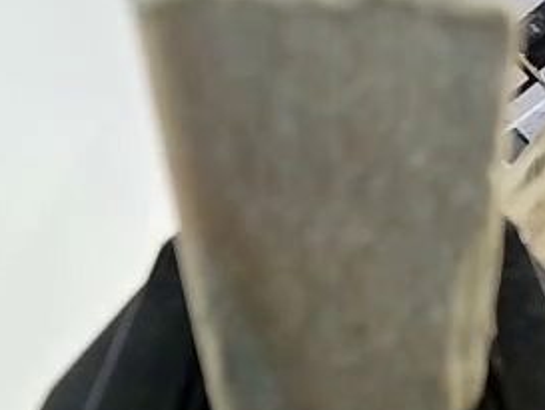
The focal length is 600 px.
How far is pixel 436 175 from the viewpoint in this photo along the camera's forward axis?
0.177 ft

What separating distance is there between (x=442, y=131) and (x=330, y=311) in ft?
0.063

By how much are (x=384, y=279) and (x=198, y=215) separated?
18 millimetres

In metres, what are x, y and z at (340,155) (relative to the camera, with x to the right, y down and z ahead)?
(0.006, -0.004, 0.053)

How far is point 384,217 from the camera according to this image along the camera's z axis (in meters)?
0.054

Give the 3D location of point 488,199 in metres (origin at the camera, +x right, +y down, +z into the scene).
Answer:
(0.020, -0.001, 0.055)

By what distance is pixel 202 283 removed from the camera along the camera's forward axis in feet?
0.186

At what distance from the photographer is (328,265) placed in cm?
5.5

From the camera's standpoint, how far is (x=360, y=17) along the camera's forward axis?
5.1 cm

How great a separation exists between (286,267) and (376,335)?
1.0 cm

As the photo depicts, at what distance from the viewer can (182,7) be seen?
51 mm

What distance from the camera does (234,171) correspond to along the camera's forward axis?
55mm

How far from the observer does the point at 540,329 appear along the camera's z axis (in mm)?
60

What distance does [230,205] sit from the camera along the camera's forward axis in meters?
0.055

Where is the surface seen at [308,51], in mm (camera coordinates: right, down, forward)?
(3, -13, 52)

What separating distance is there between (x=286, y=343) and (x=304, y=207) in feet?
0.043

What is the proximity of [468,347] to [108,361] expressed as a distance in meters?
0.035
